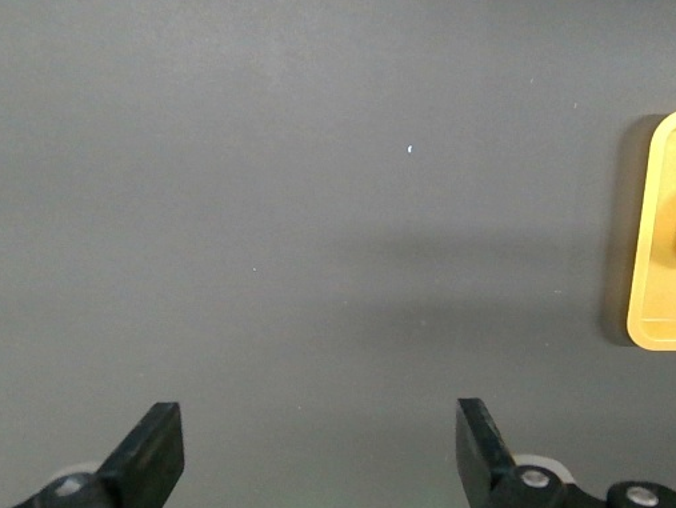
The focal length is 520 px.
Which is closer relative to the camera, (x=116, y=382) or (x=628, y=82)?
(x=628, y=82)

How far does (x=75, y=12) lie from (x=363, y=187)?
345 millimetres

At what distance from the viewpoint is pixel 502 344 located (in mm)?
605

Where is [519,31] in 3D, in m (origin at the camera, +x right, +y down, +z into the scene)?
(0.184, -0.225, 0.510)

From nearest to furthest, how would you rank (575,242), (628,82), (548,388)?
1. (628,82)
2. (575,242)
3. (548,388)

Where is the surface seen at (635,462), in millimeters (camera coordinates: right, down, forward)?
(374, 262, 639)

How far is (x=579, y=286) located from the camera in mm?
580

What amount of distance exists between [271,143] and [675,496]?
1.650 ft

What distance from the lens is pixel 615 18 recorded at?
0.502 m

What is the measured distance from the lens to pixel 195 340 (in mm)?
622

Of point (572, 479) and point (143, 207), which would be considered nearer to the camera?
point (143, 207)

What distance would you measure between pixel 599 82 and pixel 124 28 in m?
0.492

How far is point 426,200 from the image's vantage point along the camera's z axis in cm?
56.2

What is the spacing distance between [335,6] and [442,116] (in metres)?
0.156

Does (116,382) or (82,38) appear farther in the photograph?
(116,382)

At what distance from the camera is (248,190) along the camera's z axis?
56.9 centimetres

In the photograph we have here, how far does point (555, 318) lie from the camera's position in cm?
59.2

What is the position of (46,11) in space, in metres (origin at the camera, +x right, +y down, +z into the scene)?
(-0.299, -0.248, 0.528)

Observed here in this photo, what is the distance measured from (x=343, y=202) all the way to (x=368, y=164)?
0.049m

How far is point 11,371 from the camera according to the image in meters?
0.645

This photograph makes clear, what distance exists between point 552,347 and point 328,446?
29.9 centimetres

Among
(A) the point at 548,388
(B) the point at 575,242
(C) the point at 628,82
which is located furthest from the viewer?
(A) the point at 548,388

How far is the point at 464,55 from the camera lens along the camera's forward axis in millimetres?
519
